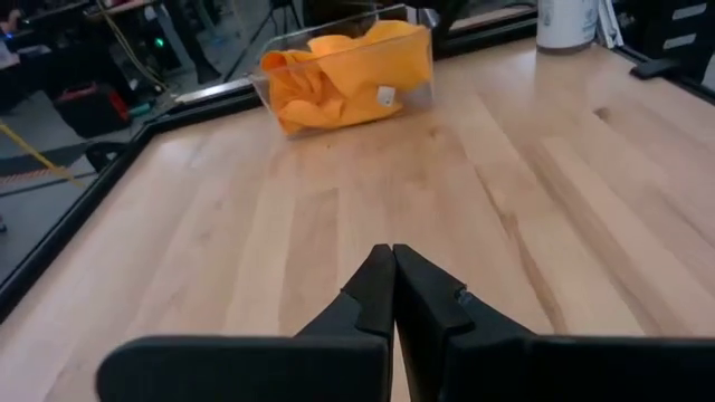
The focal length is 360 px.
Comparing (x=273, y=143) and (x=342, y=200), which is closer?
(x=342, y=200)

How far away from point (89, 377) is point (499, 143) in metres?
0.429

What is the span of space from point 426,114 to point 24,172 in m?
4.070

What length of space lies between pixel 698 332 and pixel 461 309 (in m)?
0.230

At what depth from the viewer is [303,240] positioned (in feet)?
1.139

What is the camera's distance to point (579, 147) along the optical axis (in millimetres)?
349

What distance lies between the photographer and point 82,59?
333.7 centimetres

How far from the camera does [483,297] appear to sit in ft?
0.839

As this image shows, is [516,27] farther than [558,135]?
Yes

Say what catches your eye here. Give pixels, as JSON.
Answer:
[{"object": "clear basket", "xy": [417, 58]}]

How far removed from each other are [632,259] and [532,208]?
8.0cm

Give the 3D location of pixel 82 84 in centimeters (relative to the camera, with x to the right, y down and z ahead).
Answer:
(-266.1, -114.9, 342.1)

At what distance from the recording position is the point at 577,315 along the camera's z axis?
0.229m

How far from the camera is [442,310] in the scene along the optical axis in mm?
66

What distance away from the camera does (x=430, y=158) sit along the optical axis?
39.7cm

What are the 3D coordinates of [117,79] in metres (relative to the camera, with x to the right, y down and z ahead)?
(-2.353, -1.209, 3.474)

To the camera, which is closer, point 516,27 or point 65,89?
point 516,27

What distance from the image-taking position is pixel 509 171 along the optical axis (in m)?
0.349
